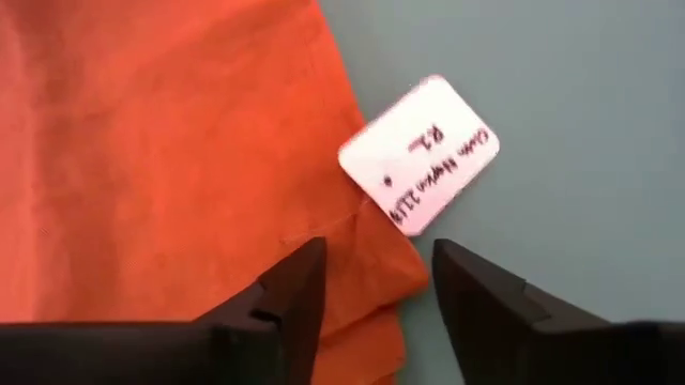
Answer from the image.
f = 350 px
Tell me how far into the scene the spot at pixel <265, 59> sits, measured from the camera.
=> 0.127 m
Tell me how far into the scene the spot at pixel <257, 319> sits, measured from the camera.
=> 0.059 m
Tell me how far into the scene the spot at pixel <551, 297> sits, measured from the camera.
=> 0.067 m
